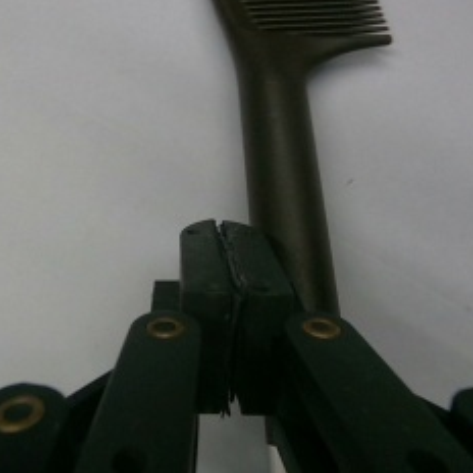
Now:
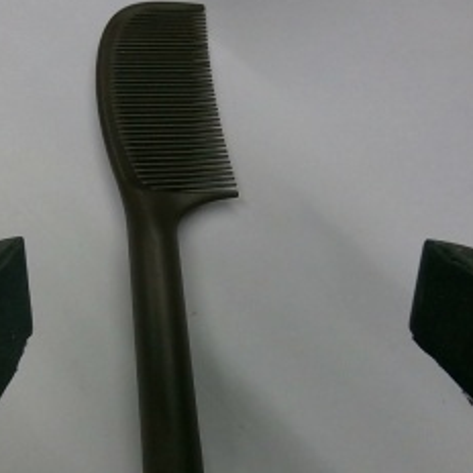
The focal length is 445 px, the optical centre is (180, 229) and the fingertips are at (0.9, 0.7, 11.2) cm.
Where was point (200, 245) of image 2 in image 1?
[339, 107]
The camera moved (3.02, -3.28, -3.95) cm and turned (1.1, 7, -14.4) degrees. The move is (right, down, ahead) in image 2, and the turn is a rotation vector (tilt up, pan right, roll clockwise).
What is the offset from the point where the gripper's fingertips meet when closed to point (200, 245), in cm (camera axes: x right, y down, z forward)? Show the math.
In image 1: (339, 107)
Lens distortion: small
Without the rotation = (339, 107) rotated by (-1.1, -7, 14.4) degrees = (303, 155)
Disparity in x = 303 - 200 = 103 px
Pixels from centre = 303 - 180 = 123 px
Depth = (focal length * move right - pixels from centre * move ahead) / disparity = (445 * 3.02 - 123 * (-3.95)) / 103 = (1343.9 - (-485.85)) / 103 = 1829.75 / 103 = 17.8 cm
Right of the camera = (x - centre x) * depth / focal length = (200 - 180) * 17.8 / 445 = 0.8 cm
Down from the camera = (y - centre y) * depth / focal length = (245 - 229) * 17.8 / 445 = 0.6 cm
From the fingertips = (right, down, depth) - fingertips = (0.8, 0.6, 17.8) - (0.9, 0.7, 11.2) = (-0.1, -0.1, 6.6) cm
If I closed now, would that point be between the fingertips? no
